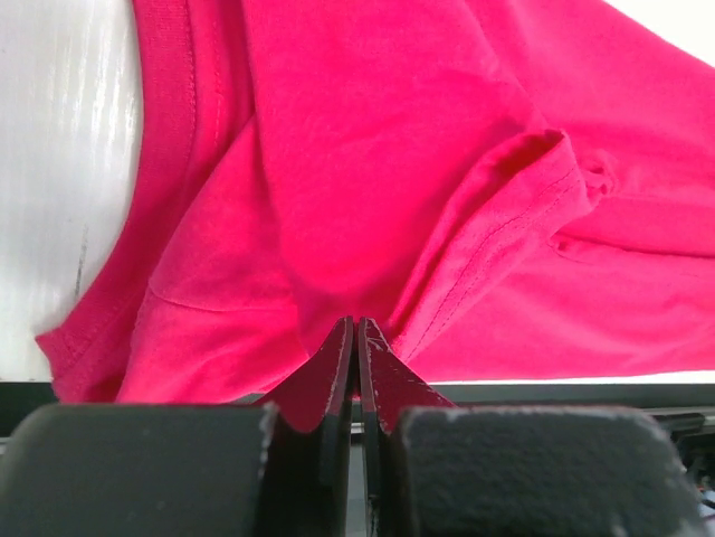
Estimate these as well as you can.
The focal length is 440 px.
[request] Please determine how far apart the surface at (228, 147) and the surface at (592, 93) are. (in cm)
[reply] ~19.9 cm
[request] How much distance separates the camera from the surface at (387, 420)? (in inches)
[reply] ~2.6 in
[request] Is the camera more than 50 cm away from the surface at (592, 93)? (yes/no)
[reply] no
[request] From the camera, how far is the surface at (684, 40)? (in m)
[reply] ~0.255 m
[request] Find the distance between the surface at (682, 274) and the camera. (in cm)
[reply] ~32.7 cm
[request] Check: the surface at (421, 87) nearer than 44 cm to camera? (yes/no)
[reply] yes
